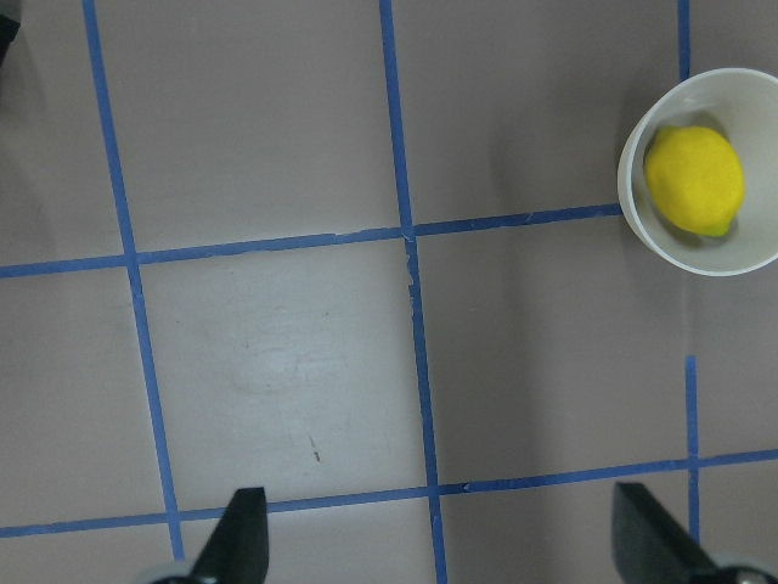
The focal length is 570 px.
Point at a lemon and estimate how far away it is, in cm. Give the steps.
Position in the image: (693, 181)
Opposite edges: (695, 127), (695, 234)
Size in pixels = 234 − 127 = 107 px
Actual size ≈ 8.7 cm
Depth = focal length × actual size / size in pixels = 570 × 8.7 / 107 = 46.3 cm
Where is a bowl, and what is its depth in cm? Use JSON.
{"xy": [638, 224], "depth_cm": 44.5}
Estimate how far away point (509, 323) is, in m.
0.508
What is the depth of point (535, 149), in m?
0.478
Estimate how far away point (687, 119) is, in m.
0.475
